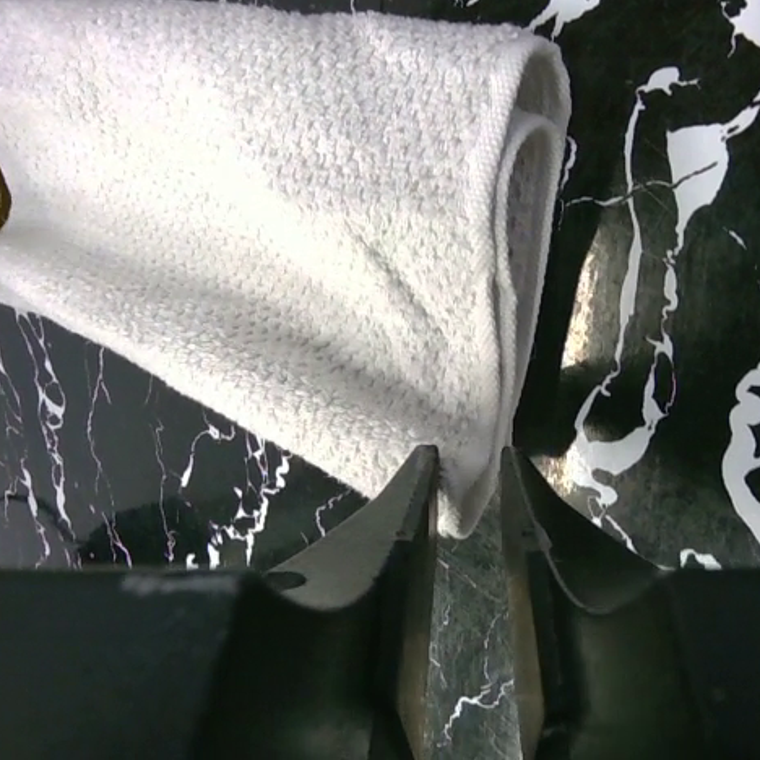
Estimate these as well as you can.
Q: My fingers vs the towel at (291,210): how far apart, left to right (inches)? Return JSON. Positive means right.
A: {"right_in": -1.7}
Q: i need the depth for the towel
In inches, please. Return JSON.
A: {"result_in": 6.2}
